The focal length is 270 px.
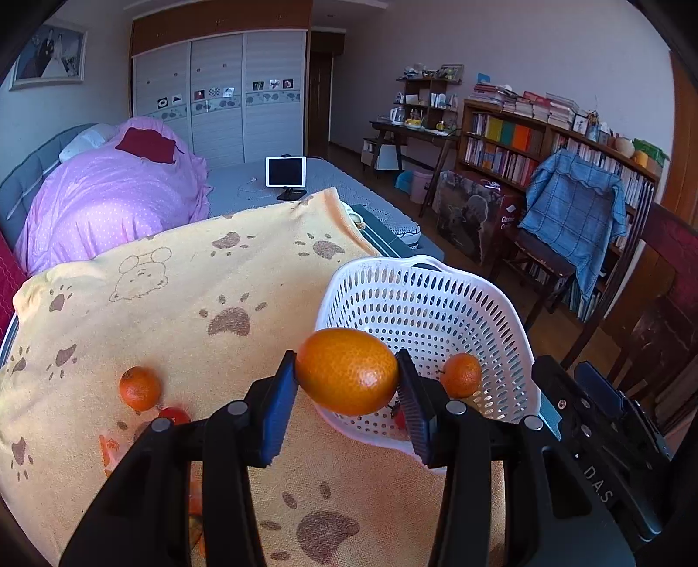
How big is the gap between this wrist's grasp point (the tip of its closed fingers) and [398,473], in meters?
0.118

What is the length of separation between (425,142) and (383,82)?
127.5 centimetres

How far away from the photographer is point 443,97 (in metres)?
2.004

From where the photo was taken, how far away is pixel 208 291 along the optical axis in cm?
28.5

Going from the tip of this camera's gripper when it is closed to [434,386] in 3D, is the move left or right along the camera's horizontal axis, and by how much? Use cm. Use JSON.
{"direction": "right", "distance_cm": 3.1}

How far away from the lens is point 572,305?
129.2 centimetres

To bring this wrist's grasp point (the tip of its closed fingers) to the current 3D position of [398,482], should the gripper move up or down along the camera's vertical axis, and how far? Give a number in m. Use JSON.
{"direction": "down", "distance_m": 0.110}

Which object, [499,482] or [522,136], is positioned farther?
[522,136]

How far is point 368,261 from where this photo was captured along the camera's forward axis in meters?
0.238

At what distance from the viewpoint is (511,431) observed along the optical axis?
2.56 inches

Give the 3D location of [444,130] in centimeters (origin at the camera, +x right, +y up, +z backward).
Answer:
(91.7, 147.0, -208.2)

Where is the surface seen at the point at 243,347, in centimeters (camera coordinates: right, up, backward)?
(-9.7, -5.7, -23.6)

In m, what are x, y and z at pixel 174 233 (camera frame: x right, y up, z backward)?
(-0.278, 0.087, -0.364)

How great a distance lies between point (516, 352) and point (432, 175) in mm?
2522

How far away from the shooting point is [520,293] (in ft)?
4.874

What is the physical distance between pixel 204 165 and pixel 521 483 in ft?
7.930

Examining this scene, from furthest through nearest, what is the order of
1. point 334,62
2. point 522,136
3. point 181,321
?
point 334,62 → point 522,136 → point 181,321

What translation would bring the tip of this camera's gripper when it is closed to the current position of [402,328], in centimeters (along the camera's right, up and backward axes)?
(5.7, -0.6, -13.5)

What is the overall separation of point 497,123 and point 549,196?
0.855m

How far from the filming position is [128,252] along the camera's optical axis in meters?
0.326

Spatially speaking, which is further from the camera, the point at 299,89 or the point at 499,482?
the point at 299,89

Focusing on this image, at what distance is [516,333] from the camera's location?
0.191 metres

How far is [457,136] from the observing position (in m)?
1.946

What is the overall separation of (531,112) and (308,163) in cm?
182.4

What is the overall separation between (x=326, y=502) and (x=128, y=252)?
0.437 m

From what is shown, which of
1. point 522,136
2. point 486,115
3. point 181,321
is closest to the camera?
point 181,321

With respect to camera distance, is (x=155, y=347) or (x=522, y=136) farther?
(x=522, y=136)
